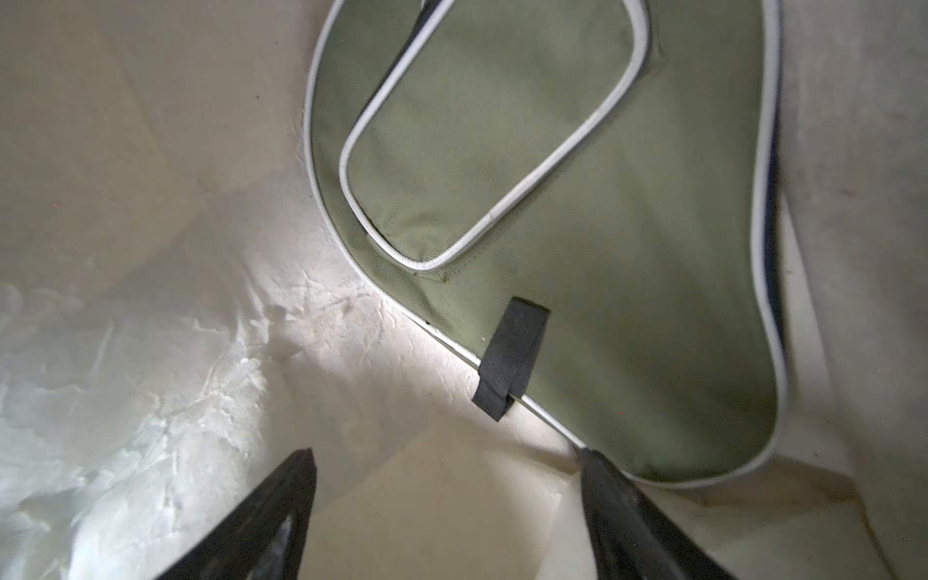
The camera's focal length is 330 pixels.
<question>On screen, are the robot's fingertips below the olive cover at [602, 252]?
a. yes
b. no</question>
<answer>a</answer>
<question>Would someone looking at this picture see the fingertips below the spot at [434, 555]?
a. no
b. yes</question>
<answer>a</answer>
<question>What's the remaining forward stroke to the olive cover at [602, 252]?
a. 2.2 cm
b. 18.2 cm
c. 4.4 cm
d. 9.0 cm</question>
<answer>d</answer>
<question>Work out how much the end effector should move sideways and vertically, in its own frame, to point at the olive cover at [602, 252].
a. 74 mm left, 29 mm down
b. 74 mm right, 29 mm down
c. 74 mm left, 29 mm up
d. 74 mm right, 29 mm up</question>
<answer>d</answer>
